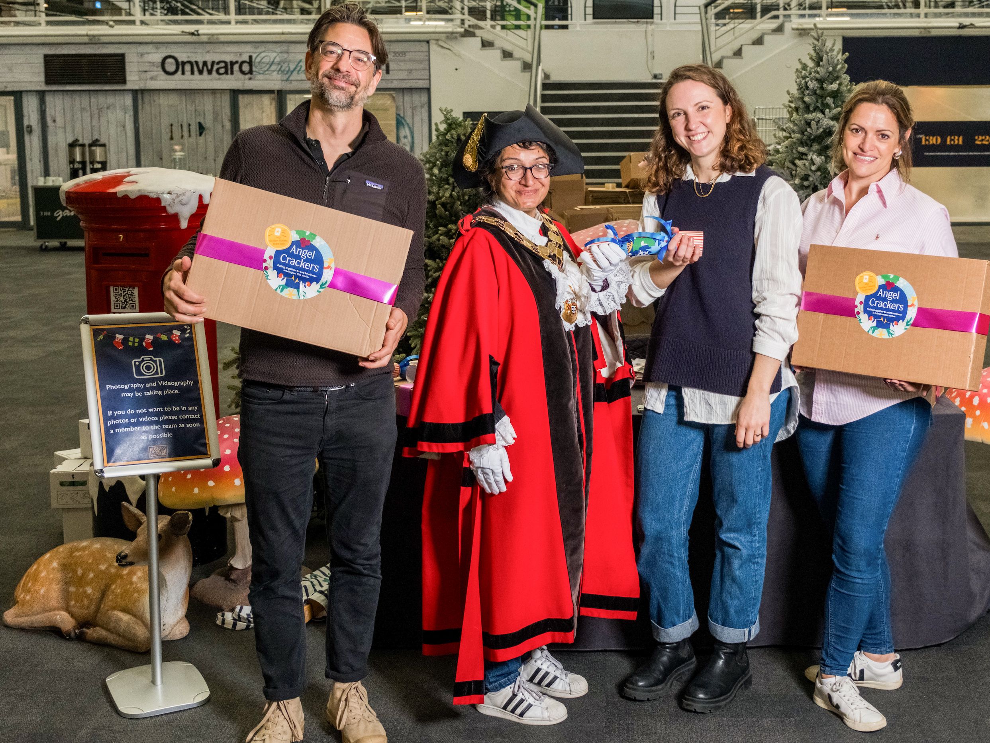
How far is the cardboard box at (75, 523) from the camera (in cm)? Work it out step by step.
Edges: (77, 508), (77, 540)
Physical span: about 12.3 cm
Apparent span = 540 - 508 = 32 px
Focal length: about 1060 px
Distance from the camera = focal length * physical span / apparent span = 1060 * 12.3 / 32 = 407.4 cm
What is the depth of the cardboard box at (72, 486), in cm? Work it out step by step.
Edges: (69, 459), (69, 508)
Physical span: about 18.4 cm
Apparent span = 508 - 459 = 49 px
Distance from the camera = focal length * physical span / apparent span = 1060 * 18.4 / 49 = 398.0 cm
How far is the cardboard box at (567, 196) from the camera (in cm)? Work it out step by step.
Edges: (544, 201), (585, 200)
Physical span: about 26.4 cm
Apparent span = sqrt((585 - 544)^2 + (201 - 200)^2) = 41 px
Distance from the camera = focal length * physical span / apparent span = 1060 * 26.4 / 41 = 682.5 cm
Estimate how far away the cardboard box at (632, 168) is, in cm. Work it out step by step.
Edges: (634, 152), (634, 189)
Physical span: about 31.1 cm
Apparent span = 189 - 152 = 37 px
Distance from the camera = focal length * physical span / apparent span = 1060 * 31.1 / 37 = 891.0 cm
